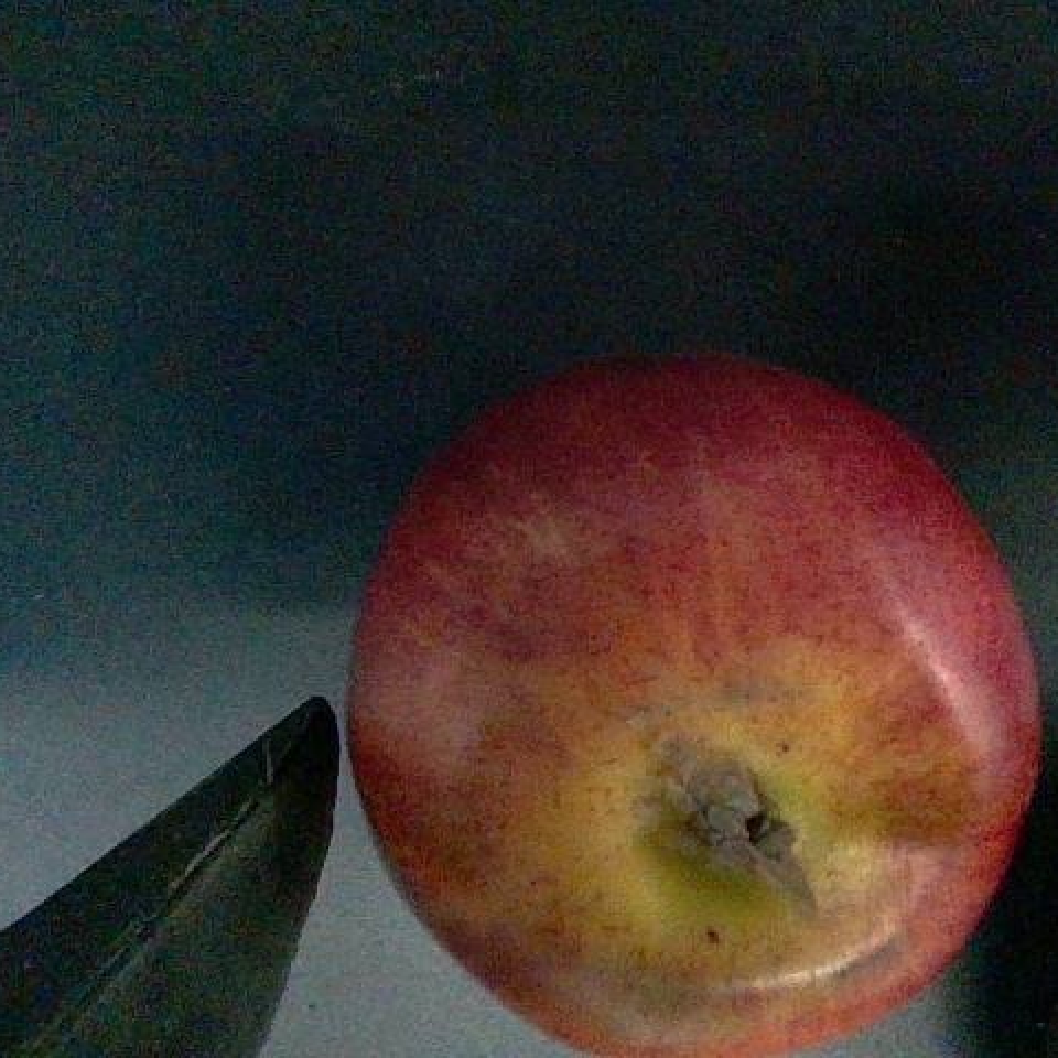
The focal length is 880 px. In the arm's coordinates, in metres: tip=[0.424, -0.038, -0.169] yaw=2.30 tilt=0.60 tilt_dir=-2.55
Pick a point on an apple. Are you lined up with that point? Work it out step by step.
Apple: pixel (691, 708)
Spot straight below the gripper: (695, 736)
Offset right in the image ≈ -0.006 m
Offset up in the image ≈ 0.007 m
Image right, in the arm's axes = (cos(yaw), sin(yaw)) = (cos(2.30), sin(2.30)) = (-0.666, 0.746)
Image up, in the arm's axes = (-sin(yaw), cos(yaw)) = (-0.746, -0.666)
Move = offset right × image right + offset up × image up = -0.006 × (-0.666, 0.746) + 0.007 × (-0.746, -0.666) = (-0.001, -0.009) m
New position = tip + move = (0.424, -0.038) + (-0.001, -0.009) = (0.423, -0.047) m
Length of the move = √((-0.001)² + (-0.009)²) = 0.009 m
Lined up (within 0.02 m)? 0.009 < 0.02, so yes
